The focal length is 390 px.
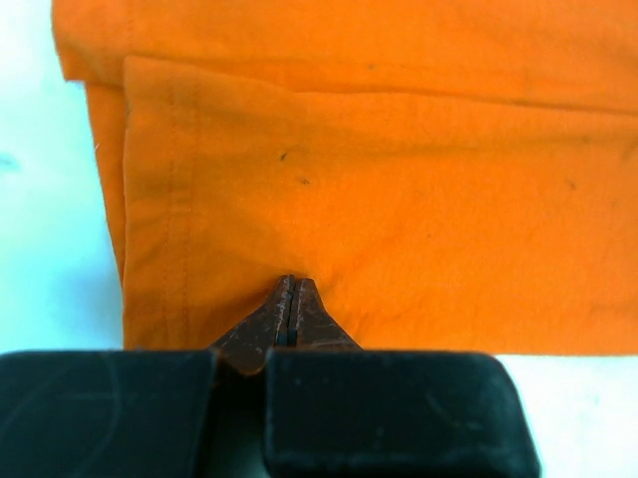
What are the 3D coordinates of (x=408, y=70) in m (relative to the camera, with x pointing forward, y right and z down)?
(0.140, 0.035, -0.062)

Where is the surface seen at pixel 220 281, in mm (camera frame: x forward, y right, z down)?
(142, -33, 14)

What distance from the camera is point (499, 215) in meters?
0.155

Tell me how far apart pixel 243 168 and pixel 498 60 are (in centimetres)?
10.2

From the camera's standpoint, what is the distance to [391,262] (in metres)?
0.151

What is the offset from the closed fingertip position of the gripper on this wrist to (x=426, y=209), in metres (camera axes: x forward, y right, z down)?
(0.001, 0.049, -0.029)

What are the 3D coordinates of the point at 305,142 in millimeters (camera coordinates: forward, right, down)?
(138, -2, -35)

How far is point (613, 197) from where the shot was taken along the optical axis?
161 mm

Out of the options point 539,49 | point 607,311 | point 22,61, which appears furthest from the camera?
point 607,311

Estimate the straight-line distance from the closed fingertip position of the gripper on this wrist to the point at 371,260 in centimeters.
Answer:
3.0

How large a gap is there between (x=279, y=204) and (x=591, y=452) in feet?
0.657

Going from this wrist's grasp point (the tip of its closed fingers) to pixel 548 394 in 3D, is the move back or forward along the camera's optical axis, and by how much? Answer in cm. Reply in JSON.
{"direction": "forward", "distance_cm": 3.3}

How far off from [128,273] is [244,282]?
0.040 meters

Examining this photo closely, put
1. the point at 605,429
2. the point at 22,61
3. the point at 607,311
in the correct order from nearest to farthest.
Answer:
the point at 22,61 → the point at 607,311 → the point at 605,429

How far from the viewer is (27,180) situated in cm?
13.2

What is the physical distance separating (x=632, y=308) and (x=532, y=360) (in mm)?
48

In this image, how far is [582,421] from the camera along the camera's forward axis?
0.619 feet

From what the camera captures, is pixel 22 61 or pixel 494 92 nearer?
pixel 22 61

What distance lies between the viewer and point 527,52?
0.144 metres

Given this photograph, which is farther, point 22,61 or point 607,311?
point 607,311

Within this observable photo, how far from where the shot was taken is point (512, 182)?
0.154m

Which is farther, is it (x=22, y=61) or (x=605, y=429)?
(x=605, y=429)

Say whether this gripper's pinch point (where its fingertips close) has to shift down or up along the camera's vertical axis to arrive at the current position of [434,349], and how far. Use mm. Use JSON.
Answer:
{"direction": "down", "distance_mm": 27}

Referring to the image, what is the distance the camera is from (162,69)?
124 millimetres

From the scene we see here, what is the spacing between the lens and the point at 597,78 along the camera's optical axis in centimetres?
14.8

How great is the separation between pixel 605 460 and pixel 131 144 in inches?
10.29

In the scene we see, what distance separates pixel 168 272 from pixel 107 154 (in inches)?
1.75
